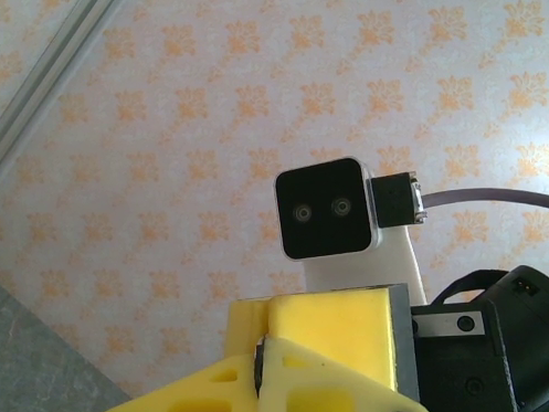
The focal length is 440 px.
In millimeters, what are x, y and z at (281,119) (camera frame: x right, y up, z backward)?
(9, 126, -636)

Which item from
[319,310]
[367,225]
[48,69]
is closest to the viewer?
[319,310]

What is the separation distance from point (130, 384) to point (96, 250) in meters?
0.23

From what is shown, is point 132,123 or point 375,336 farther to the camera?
point 132,123

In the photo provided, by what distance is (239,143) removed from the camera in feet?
2.12

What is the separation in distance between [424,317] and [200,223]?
20.74 inches

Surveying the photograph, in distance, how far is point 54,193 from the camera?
26.66 inches

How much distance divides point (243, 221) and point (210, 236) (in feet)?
0.19

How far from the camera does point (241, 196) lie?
654 mm

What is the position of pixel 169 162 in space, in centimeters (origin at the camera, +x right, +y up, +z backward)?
(-16.1, 6.6, -65.7)

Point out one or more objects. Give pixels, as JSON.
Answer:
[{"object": "keyring", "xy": [261, 365]}]

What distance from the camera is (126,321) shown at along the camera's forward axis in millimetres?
693

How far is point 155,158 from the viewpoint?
2.157 ft

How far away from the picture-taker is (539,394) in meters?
0.20

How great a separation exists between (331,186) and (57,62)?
0.59 meters

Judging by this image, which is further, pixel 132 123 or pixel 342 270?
pixel 132 123

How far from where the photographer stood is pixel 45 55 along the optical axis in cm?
61.8

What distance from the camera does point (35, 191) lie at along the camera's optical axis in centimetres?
67.9
